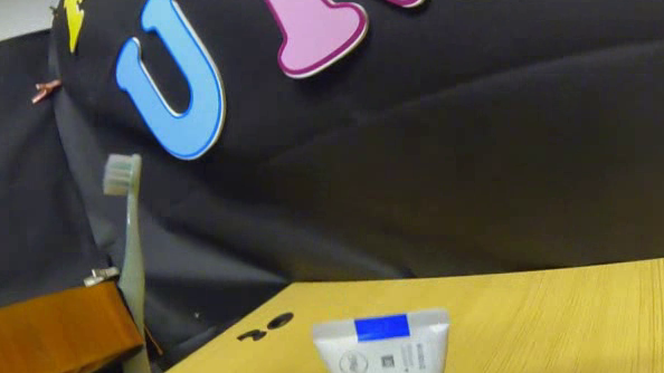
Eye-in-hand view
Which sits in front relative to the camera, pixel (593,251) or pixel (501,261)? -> pixel (593,251)
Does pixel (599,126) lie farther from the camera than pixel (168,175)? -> Nope.
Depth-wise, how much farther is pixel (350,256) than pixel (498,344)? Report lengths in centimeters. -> 27.0
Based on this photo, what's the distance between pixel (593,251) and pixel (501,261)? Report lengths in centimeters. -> 11.1
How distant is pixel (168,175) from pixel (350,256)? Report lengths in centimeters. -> 43.7
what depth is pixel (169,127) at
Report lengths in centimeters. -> 60.8
